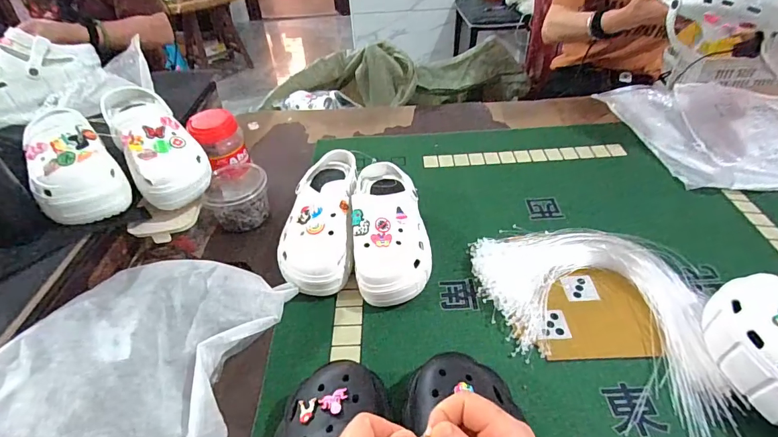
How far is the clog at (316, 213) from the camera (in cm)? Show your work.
Opposite edges: (332, 150), (325, 296)
Physical size ≈ 23.1 cm
Apparent size = √((332 - 325)² + (296 - 150)²) = 146 px
Focal length ≈ 410 px
Distance from the camera = focal length · physical size / apparent size = 410 · 23.1 / 146 = 64.9 cm
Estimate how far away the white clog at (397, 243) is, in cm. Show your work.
Opposite edges: (386, 161), (396, 305)
Physical size ≈ 22.3 cm
Apparent size = √((396 - 386)² + (305 - 161)²) = 144 px
Distance from the camera = focal length · physical size / apparent size = 410 · 22.3 / 144 = 63.5 cm
